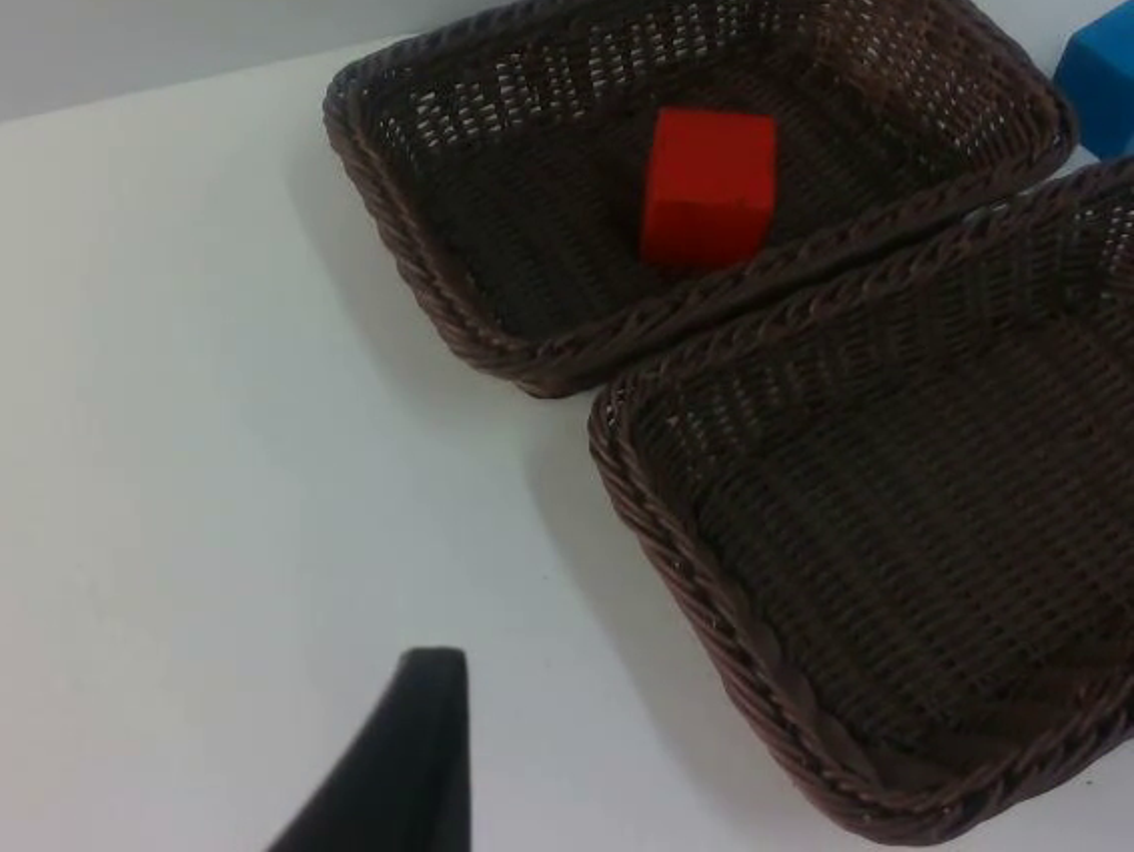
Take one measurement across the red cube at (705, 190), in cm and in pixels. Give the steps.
Real size ≈ 5.2 cm
Edges: (648, 185), (774, 196)
Size in pixels = √((774 − 648)² + (196 − 185)²) = 126 px
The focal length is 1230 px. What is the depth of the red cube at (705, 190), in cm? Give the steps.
Distance from the camera = focal length × real size ÷ size in pixels = 1230 × 5.2 ÷ 126 = 50.8 cm
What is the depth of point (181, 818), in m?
0.44
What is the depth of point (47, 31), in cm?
60.4
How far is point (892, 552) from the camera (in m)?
0.47
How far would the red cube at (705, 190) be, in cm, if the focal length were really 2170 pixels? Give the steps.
Distance from the camera = focal length × real size ÷ size in pixels = 2170 × 5.2 ÷ 126 = 89.6 cm
